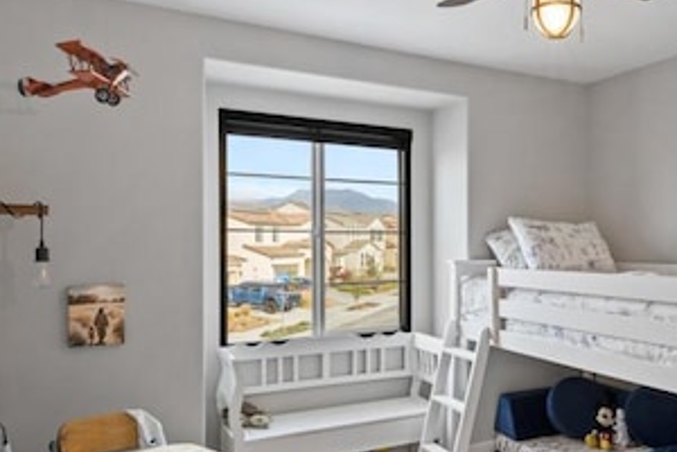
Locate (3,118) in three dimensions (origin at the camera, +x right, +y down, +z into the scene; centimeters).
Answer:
(-139, -45, 318)

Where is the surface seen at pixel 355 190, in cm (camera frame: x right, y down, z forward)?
(14, -23, 439)

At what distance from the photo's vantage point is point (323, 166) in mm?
4306

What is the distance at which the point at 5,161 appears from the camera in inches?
126

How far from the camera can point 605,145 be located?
4.22 meters

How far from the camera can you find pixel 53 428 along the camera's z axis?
10.5 ft

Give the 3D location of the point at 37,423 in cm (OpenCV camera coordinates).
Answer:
(-128, 88, 317)

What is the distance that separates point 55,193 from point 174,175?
0.51 meters

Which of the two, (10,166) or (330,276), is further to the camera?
(330,276)

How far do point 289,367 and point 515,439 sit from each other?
145 cm

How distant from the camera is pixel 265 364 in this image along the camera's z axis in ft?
13.3

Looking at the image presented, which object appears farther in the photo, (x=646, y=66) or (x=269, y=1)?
(x=646, y=66)

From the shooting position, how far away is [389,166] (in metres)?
4.48

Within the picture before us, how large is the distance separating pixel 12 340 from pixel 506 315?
7.49 feet

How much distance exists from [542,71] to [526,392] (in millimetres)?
2099

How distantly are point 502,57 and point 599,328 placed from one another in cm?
189

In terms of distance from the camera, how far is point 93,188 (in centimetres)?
331

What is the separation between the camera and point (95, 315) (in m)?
3.26

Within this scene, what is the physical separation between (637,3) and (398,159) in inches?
77.0

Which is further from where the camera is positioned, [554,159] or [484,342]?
[554,159]

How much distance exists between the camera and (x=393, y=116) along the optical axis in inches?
174
